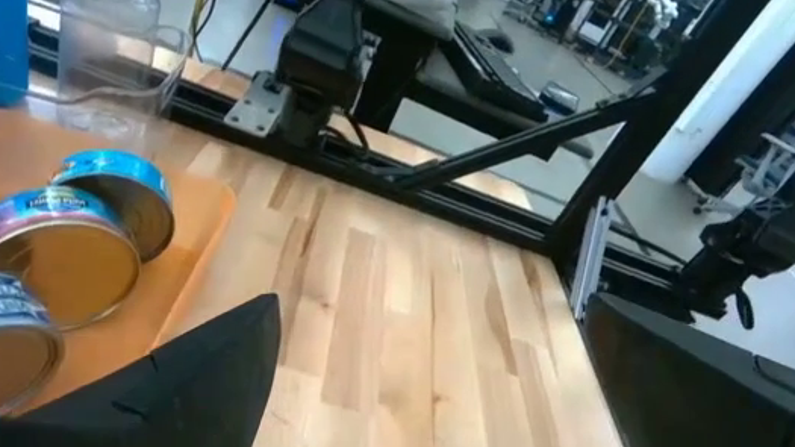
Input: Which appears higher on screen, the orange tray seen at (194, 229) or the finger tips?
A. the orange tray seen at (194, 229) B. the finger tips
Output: A
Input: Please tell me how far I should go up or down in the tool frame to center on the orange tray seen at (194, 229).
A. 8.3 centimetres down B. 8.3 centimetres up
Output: A
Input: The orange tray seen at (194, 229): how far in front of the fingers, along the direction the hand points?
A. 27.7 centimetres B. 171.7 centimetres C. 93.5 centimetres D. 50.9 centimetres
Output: A
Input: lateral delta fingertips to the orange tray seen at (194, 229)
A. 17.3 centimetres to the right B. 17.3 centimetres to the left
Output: B
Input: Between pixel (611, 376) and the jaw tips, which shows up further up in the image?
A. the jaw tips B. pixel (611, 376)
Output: A
